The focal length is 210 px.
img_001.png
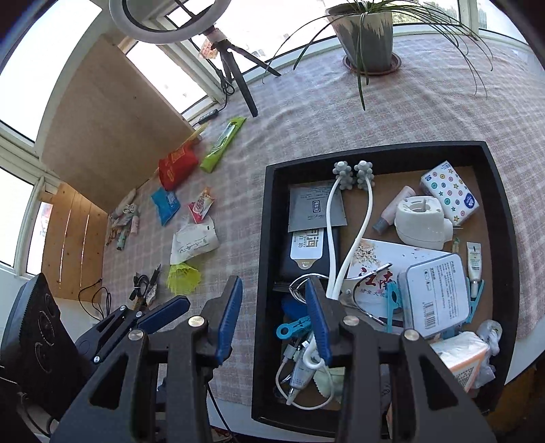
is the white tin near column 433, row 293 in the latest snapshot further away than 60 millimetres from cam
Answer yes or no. Yes
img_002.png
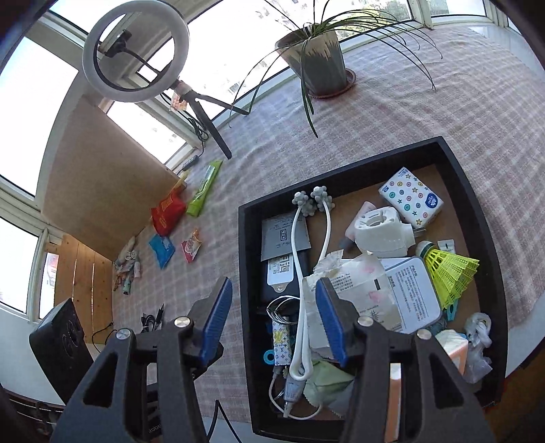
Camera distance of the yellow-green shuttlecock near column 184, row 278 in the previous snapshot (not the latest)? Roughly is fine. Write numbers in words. Three hundred twenty-seven millimetres
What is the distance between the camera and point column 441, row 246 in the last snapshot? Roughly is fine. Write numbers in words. One hundred ninety-five millimetres
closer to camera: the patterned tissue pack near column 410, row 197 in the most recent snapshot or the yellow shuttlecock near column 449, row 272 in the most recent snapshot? The yellow shuttlecock
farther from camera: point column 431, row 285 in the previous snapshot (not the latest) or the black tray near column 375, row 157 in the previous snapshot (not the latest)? The black tray near column 375, row 157 in the previous snapshot (not the latest)
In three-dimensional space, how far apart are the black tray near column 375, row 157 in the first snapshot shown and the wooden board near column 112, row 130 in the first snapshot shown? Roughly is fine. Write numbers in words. Five hundred ninety-two millimetres
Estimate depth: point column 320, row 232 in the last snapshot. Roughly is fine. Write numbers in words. Two hundred eighty-six millimetres
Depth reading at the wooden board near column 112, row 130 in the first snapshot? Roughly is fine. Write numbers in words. Three hundred eighty-six millimetres
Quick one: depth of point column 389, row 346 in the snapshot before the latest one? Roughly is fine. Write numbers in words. Sixty-four millimetres
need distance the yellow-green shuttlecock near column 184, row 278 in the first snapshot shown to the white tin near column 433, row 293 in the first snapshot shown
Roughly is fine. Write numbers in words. Three hundred forty-seven millimetres
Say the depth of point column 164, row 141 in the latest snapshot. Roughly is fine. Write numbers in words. Five hundred sixty millimetres
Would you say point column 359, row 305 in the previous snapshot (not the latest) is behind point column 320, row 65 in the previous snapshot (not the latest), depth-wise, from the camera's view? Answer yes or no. No
